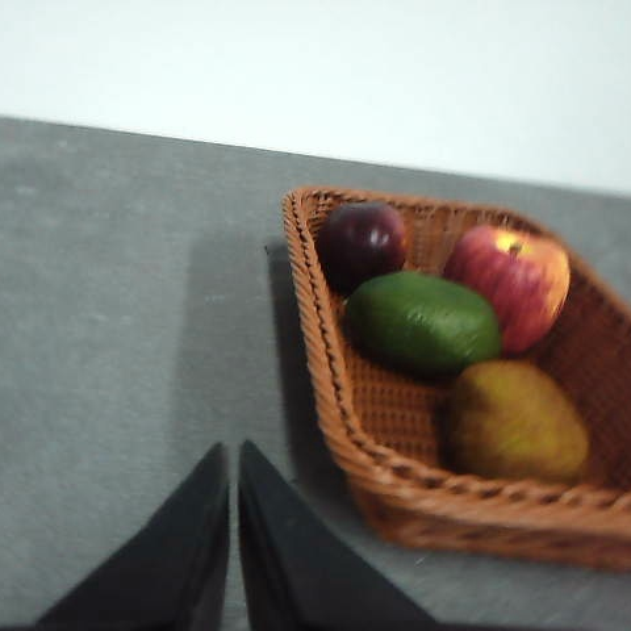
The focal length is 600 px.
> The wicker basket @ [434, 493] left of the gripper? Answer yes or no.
No.
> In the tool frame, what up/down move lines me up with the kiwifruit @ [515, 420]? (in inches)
It's 2.4 inches down.
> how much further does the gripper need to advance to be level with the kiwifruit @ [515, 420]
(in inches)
4.7 inches from the fingertips.
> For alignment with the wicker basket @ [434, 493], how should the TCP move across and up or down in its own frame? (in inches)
You'd move 2.6 inches right and 2.2 inches down.
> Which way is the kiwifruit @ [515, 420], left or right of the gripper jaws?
Pretty sure it's right.
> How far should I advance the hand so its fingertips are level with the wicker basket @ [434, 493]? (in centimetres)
About 6.4 centimetres.
